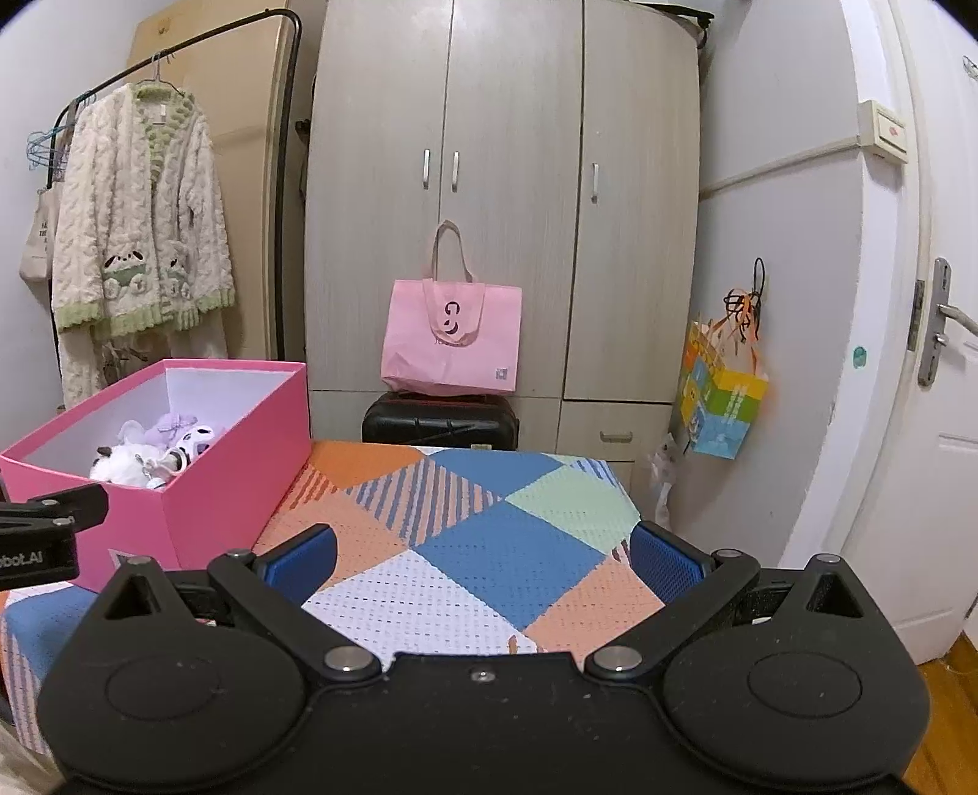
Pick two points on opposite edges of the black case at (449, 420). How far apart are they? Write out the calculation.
Actual size ≈ 36.2 cm
Edges: (364, 416), (519, 424)
Size in the image = sqrt((519 - 364)^2 + (424 - 416)^2) = 155 px
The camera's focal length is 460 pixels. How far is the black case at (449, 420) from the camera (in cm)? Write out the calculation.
Depth = focal length * actual size / size in the image = 460 * 36.2 / 155 = 107.4 cm
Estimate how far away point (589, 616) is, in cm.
30.6
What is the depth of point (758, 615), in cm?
7.4
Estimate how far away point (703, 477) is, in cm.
107.3
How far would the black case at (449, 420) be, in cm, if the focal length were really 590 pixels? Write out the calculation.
Depth = focal length * actual size / size in the image = 590 * 36.2 / 155 = 137.8 cm
